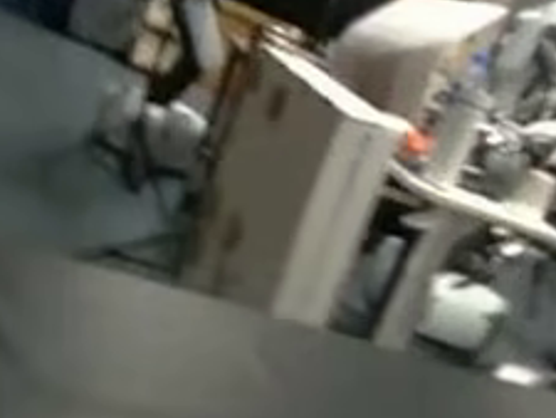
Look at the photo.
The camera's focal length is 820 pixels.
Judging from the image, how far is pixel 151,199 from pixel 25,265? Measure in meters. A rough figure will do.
2.9
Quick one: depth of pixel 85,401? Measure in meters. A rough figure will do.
0.5
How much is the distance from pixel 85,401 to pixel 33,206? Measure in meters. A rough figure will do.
2.5
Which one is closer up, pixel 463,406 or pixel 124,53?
pixel 463,406
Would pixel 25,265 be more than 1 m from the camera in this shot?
No.
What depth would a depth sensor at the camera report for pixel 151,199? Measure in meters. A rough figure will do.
3.4
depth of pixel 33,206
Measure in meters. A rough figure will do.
2.9
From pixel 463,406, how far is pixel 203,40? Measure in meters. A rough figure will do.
3.2
